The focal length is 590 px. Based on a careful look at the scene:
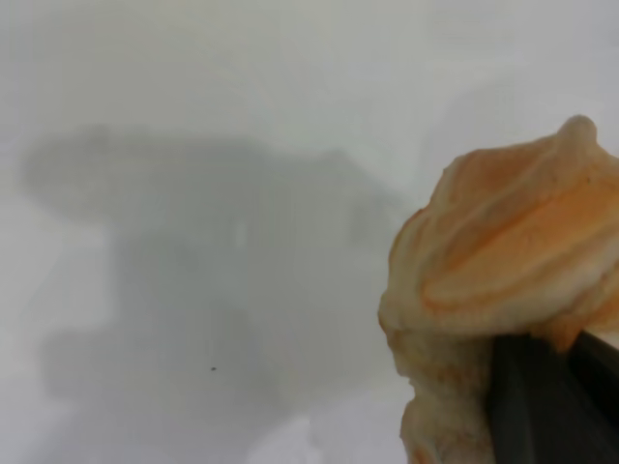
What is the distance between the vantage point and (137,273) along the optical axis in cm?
23.9

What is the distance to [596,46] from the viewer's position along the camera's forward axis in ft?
0.925

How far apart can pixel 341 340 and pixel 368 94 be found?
4.26 inches

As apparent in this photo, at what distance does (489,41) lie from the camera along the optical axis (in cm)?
27.0

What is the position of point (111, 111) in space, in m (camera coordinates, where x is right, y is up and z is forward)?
(-0.081, 0.051, 0.237)

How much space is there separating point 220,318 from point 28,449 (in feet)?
0.288

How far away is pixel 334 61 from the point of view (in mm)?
255

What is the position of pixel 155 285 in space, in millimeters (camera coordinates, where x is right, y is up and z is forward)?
(-65, -19, 240)

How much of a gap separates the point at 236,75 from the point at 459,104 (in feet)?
0.328

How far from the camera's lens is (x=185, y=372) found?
0.799 ft

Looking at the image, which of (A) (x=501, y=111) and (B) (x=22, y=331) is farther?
(A) (x=501, y=111)

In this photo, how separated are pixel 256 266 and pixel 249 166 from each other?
42 millimetres

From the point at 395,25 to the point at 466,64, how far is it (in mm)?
37

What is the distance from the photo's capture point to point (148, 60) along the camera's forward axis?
24.0 cm

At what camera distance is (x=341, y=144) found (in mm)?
256

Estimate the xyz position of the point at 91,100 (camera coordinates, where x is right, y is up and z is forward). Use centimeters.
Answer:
(-8.8, 5.5, 23.5)

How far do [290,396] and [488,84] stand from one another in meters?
0.165

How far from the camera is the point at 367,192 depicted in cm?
25.9

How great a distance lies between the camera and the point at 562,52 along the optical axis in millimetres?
278

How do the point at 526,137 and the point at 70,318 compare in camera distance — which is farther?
the point at 526,137
